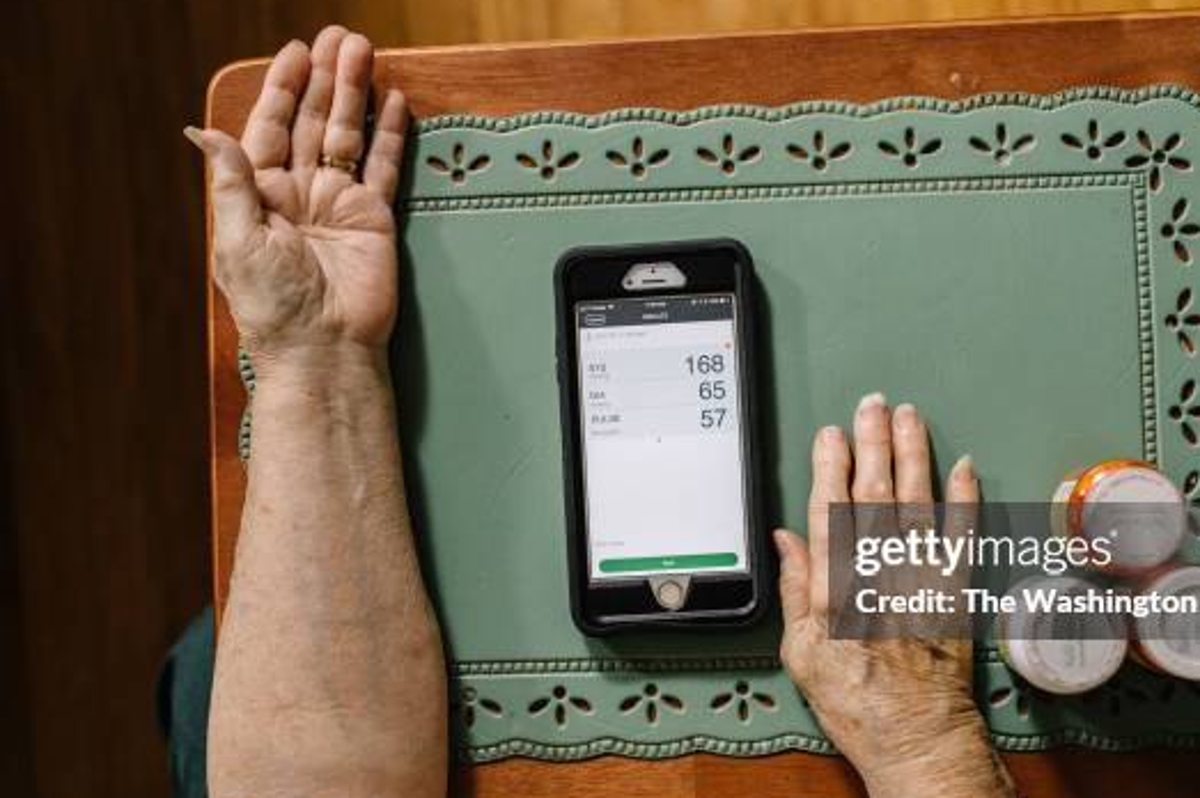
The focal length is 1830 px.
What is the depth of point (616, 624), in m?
0.735
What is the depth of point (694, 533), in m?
0.738
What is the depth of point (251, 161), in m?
0.751
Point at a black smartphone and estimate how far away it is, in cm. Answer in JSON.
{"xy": [661, 436], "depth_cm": 73.8}
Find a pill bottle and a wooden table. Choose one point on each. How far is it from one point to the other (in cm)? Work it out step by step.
Pill bottle: at (1058, 640), depth: about 69.4 cm
Wooden table: at (831, 76), depth: about 74.8 cm
Offset in the image plane: about 23.9 cm
Depth offset = 74.8 - 69.4 = 5.4 cm
Distance = sqrt(offset in the image plane^2 + depth offset^2) = sqrt(23.9^2 + 5.4^2) = 24.5 cm
